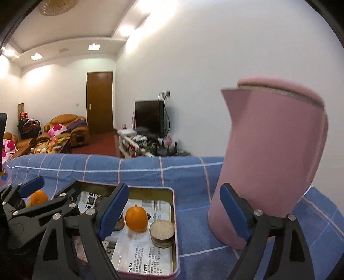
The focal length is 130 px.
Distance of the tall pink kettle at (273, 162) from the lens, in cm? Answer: 9 centimetres
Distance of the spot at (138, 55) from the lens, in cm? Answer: 207 centimetres
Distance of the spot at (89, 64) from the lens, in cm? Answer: 293 centimetres
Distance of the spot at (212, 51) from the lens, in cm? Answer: 90 centimetres
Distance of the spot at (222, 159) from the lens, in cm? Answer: 29 centimetres
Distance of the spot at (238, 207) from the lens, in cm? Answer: 8 centimetres
